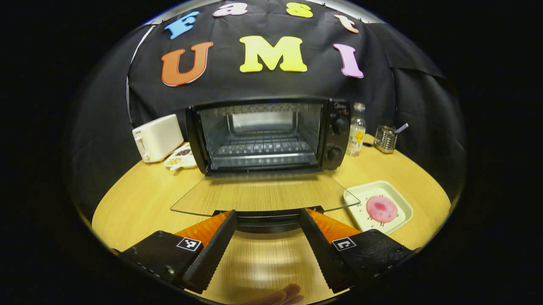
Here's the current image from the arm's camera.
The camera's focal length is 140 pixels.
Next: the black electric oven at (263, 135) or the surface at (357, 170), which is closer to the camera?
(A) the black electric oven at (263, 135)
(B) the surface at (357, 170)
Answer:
B
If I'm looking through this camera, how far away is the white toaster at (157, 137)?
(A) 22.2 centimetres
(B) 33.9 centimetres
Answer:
B
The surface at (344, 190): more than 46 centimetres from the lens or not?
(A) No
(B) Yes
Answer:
A
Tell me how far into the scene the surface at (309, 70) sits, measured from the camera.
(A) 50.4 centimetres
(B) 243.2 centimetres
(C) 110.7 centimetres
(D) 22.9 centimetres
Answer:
A
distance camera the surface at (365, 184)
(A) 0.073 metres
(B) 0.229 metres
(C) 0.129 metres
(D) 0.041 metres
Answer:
B
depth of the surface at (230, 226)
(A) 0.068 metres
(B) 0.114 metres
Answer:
B
